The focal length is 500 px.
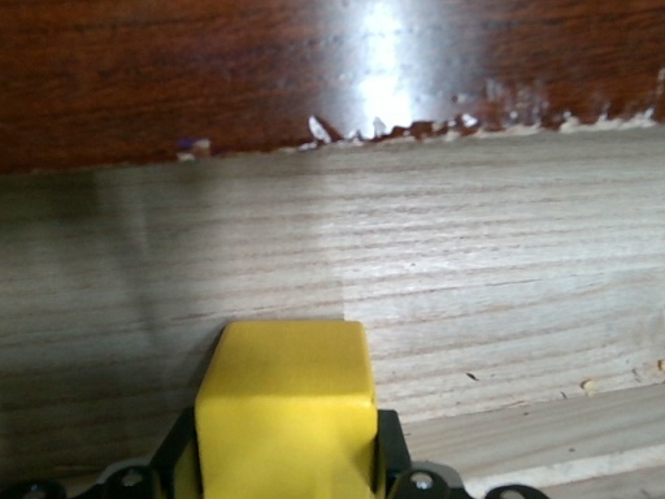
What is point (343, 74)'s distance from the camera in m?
0.089

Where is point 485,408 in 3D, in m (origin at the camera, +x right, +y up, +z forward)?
(0.063, -0.066, 0.209)

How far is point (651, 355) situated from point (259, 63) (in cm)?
21.7

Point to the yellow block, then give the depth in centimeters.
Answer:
(286, 424), 13.5 centimeters

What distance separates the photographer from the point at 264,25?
0.086 meters

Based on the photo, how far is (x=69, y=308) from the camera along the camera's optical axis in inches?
6.77

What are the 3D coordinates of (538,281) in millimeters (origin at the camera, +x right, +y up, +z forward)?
(83, -13, 203)

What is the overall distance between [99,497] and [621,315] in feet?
0.670

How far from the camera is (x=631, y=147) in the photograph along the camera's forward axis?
199mm

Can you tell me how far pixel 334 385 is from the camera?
0.463ft

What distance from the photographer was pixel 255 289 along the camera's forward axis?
0.598 feet

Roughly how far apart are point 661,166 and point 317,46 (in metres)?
0.178

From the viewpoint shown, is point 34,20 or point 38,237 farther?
point 38,237

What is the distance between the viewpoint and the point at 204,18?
0.084 metres

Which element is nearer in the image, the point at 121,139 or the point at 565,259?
the point at 121,139

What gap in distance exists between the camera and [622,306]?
212 mm

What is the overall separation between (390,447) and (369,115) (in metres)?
0.086
